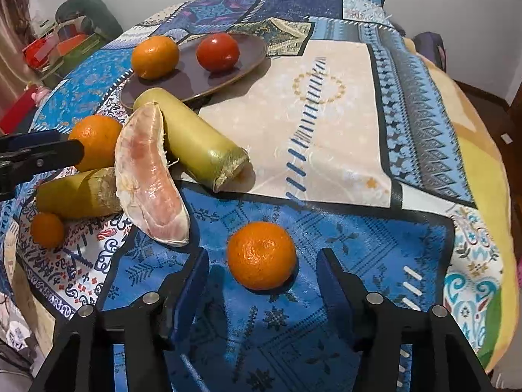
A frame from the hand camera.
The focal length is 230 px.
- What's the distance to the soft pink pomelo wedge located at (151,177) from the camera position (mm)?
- 141 mm
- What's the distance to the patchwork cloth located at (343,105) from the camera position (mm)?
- 198 mm
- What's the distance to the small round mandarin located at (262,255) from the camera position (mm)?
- 112 mm
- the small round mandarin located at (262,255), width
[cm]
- 3.6 cm
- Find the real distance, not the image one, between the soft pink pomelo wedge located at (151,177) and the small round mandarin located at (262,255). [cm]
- 8.8 cm
